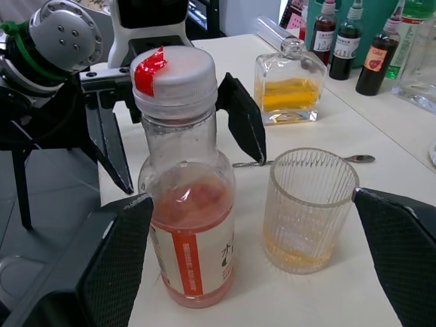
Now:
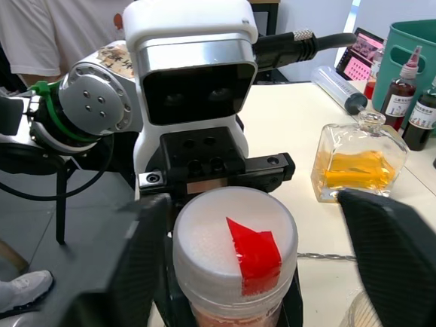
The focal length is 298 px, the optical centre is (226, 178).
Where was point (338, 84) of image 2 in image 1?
[274, 30]
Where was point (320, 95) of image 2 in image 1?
[259, 43]
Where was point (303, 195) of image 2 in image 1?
hidden
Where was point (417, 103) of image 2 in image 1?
[338, 36]
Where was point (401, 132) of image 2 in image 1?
[329, 66]
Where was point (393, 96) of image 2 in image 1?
[318, 32]
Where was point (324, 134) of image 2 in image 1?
[257, 65]
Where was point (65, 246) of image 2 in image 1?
[32, 230]
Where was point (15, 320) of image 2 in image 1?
out of view
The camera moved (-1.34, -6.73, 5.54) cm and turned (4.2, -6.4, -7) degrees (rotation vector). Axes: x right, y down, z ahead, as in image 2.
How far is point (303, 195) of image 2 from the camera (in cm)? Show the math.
In image 1: hidden, so can't triangulate
Depth ≈ 39.4 cm
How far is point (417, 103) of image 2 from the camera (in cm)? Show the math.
In image 1: (338, 36)
Lens distortion: small
Without the rotation = (338, 36) rotated by (-4.2, 6.4, 7) degrees = (389, 72)
Shift in y = 72 − 103 = -31 px
Pixels from centre = 72 − 178 = -106 px
Depth = (focal length × move down − pixels from centre × move ahead) ÷ shift = (298 × (-6.73) − (-106) × 5.54) ÷ (-31) = (-2005.54 − (-587.24)) ÷ (-31) = -1418.3 ÷ (-31) = 45.8 cm
